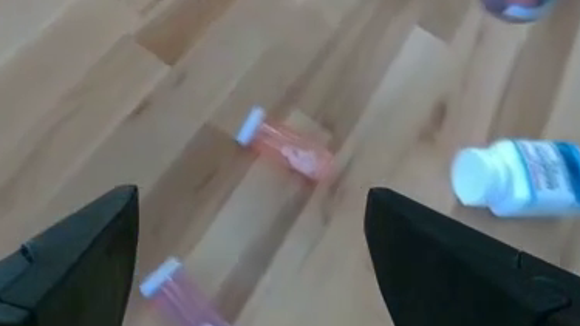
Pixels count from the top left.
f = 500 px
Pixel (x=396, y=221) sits 0.096 m from the camera.
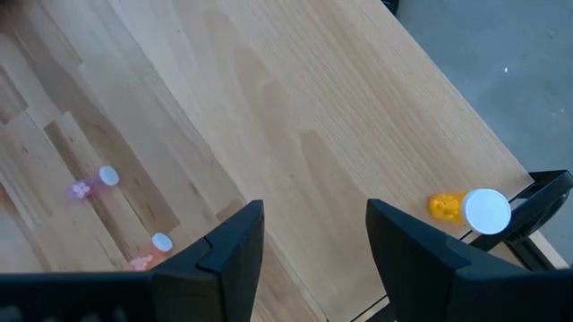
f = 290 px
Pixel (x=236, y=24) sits 0.253 m from the camera.
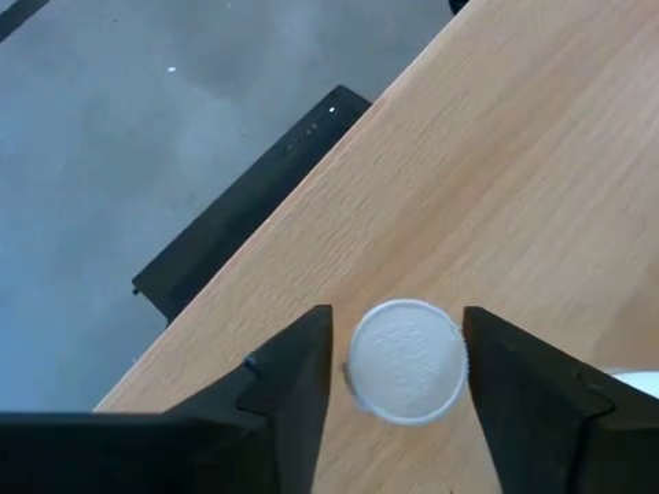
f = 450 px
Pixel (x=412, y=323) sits 0.092 m from the camera.
